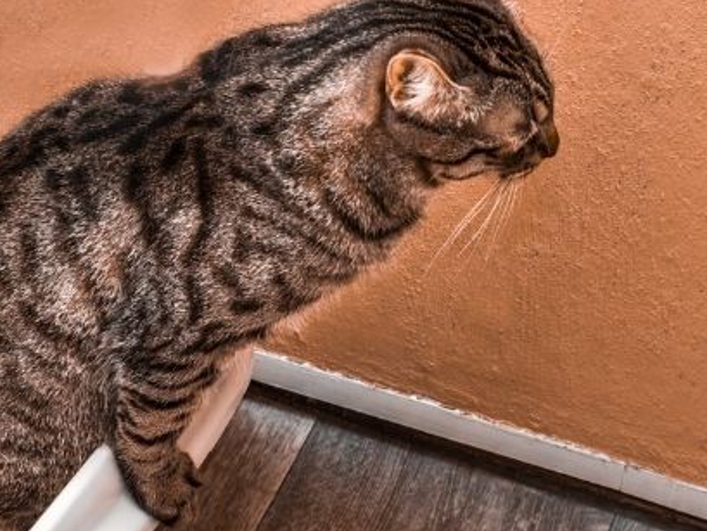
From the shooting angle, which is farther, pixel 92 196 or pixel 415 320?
pixel 415 320

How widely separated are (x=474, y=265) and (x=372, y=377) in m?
0.24

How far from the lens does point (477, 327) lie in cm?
174

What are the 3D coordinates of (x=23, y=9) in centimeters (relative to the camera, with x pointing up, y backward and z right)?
(28, -170, -36)

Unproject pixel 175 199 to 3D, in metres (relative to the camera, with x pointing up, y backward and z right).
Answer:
(0.06, -1.42, -0.16)

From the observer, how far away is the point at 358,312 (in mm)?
1776

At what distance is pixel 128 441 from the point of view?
4.93 ft

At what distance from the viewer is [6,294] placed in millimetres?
1478

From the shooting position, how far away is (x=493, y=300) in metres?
1.71

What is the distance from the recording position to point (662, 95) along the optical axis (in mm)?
1498

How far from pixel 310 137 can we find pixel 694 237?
44 centimetres

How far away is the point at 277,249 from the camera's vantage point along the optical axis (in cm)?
141

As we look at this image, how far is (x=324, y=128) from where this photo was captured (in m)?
1.37

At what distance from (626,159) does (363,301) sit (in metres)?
0.36

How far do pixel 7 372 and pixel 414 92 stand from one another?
50cm

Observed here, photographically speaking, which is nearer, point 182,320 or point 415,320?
point 182,320

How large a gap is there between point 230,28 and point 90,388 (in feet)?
1.29

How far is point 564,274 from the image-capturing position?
5.44ft

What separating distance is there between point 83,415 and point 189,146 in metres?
0.30

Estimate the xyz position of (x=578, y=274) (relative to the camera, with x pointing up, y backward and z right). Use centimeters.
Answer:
(-1, -165, 23)

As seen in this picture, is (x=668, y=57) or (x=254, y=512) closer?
(x=668, y=57)
